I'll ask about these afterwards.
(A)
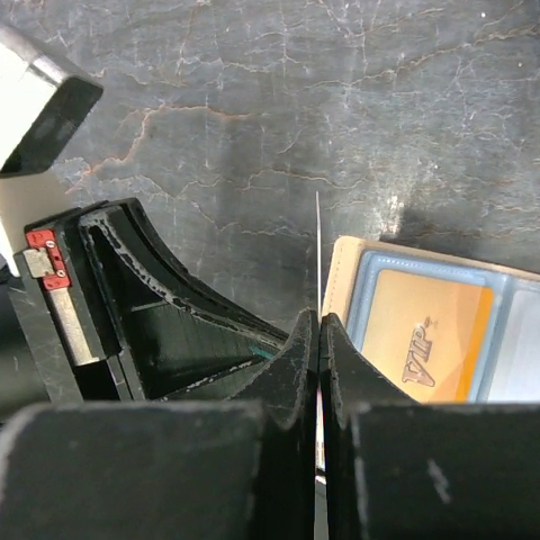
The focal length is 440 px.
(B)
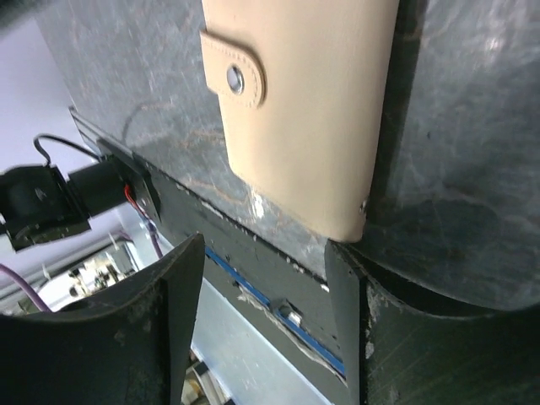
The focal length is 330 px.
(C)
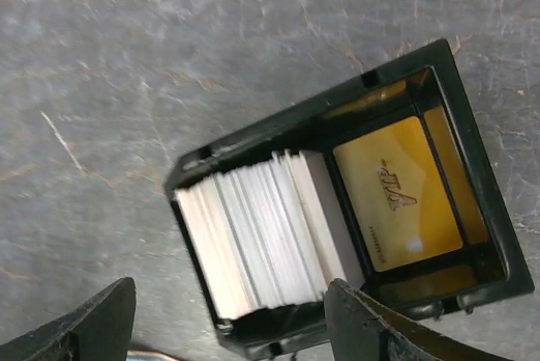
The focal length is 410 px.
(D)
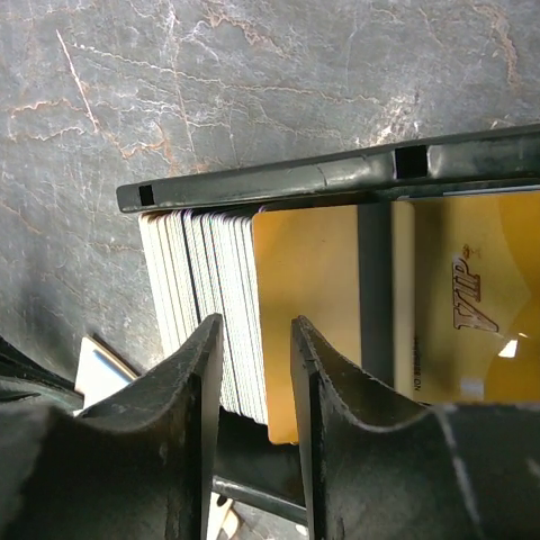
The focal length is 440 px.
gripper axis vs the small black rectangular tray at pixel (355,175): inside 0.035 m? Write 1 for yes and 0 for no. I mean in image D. 0
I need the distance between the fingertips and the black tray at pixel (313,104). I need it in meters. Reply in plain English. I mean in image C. Around 0.11 m to the black tray at pixel (313,104).
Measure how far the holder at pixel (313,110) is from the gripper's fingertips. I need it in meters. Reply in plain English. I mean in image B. That's about 0.07 m.
